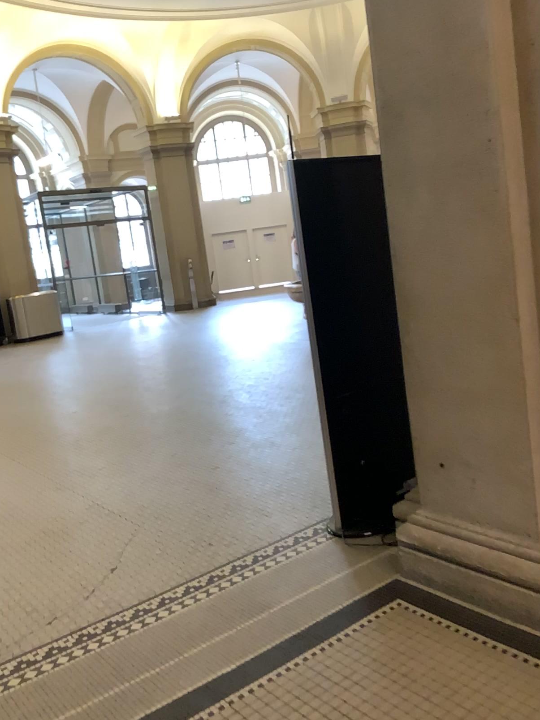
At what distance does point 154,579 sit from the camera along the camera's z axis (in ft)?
11.0

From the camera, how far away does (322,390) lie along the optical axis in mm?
3412

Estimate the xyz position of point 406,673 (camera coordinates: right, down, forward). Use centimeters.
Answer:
(45, 103, 241)

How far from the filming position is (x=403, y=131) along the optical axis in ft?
8.73

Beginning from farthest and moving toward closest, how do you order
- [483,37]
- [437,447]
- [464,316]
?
1. [437,447]
2. [464,316]
3. [483,37]

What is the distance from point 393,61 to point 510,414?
1.36 meters

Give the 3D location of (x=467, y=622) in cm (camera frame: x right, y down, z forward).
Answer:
(72, 96, 267)

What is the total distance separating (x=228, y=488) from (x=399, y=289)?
2072 millimetres

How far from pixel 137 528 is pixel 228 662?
1.49 m

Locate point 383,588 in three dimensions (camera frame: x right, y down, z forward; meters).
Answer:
(0.46, 0.93, 2.98)

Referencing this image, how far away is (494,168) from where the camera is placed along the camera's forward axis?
7.84 feet

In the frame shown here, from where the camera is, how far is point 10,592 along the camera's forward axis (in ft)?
11.1

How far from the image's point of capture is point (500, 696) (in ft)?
7.37

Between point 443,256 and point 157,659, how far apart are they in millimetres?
1819

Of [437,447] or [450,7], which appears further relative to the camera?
[437,447]

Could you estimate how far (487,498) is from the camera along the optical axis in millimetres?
2713

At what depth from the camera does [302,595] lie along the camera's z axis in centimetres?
302

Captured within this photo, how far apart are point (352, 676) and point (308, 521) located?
4.49ft

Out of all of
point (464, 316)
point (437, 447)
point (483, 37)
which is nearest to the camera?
point (483, 37)

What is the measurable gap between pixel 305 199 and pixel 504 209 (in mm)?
1140

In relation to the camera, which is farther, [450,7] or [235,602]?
[235,602]

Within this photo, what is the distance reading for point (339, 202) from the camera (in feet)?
11.1
